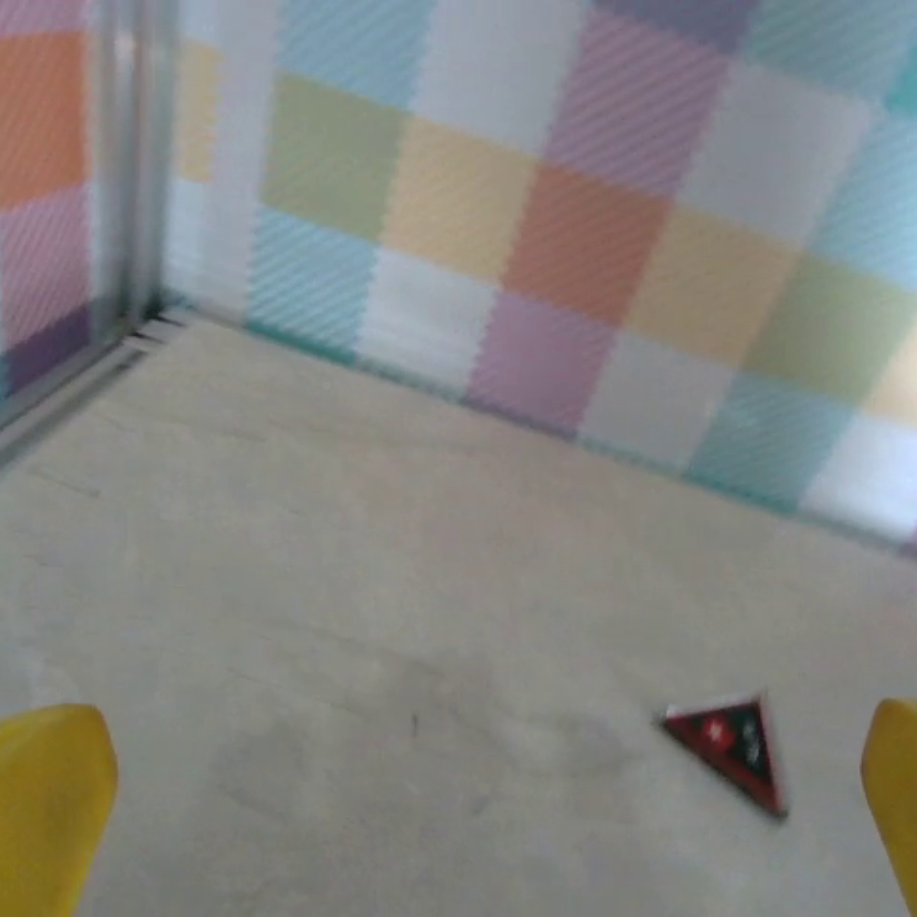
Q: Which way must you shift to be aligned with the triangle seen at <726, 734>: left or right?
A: right
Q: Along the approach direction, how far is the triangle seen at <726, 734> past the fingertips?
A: 18.9 centimeters
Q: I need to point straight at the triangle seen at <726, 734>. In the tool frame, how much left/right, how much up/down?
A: 11.5 centimeters to the right; 19.5 centimeters down
